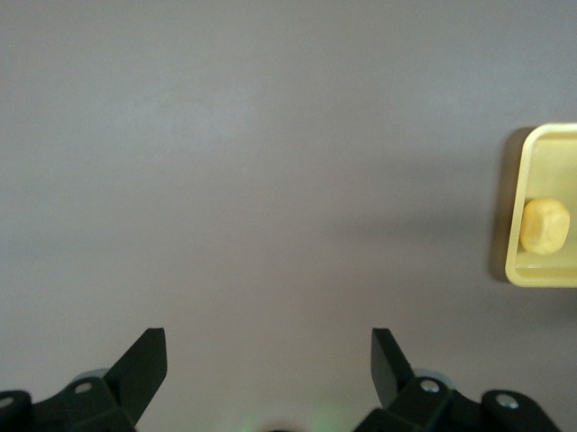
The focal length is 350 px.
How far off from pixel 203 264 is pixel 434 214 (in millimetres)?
404

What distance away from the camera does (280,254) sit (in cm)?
60.5

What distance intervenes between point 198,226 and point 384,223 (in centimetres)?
31.6

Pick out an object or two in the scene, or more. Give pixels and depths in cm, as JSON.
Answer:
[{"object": "table", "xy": [268, 368], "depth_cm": 65.8}]

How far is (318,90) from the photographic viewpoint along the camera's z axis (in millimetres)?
542

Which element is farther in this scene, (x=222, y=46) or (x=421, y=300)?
(x=421, y=300)

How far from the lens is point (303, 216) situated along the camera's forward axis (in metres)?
0.589

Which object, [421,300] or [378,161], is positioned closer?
[378,161]

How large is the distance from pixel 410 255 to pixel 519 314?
0.226 m

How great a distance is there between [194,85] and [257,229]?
251mm

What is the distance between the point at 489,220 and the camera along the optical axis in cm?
57.7

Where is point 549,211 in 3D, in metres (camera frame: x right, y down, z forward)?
(0.398, -0.014, 0.534)

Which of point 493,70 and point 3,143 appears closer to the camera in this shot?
point 493,70

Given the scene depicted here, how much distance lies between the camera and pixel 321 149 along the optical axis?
563 millimetres

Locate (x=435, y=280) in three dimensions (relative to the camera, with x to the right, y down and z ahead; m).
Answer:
(0.251, 0.105, 0.604)

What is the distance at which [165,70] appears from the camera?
54.6 centimetres

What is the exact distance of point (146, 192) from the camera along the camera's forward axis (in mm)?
592

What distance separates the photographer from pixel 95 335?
661 mm
